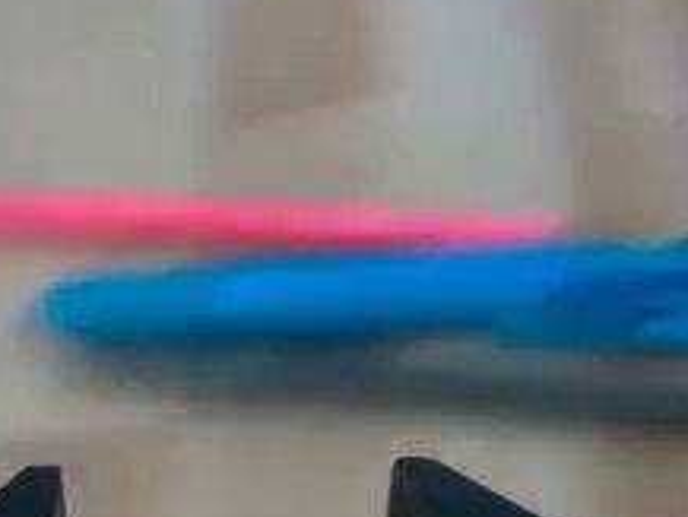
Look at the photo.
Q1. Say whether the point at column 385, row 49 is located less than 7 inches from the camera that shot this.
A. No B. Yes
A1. A

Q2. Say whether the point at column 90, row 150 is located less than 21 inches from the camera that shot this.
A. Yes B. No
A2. A

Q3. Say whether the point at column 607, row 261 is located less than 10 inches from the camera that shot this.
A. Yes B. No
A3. A

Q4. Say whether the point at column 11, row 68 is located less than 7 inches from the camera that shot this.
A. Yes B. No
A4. B

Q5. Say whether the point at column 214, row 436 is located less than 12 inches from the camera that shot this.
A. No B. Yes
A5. B

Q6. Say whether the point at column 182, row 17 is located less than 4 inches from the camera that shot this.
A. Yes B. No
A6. B

